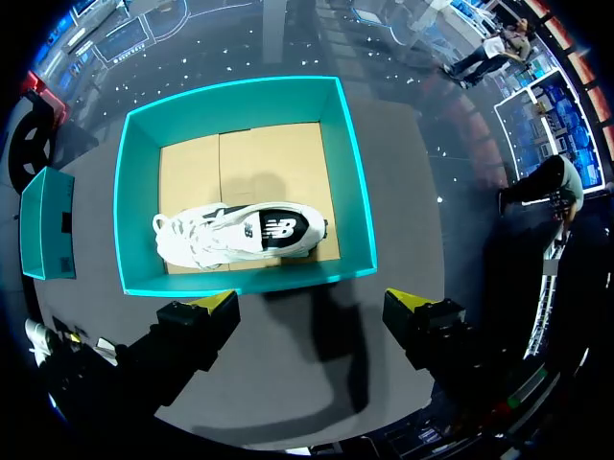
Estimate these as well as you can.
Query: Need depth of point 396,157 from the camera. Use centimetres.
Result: Maybe 43.4 centimetres.
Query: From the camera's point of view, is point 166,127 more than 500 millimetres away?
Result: No
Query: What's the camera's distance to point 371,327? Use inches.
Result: Close to 15.1 inches.
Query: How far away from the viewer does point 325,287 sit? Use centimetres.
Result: Looks like 37.8 centimetres.
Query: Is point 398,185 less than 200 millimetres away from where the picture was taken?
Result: No
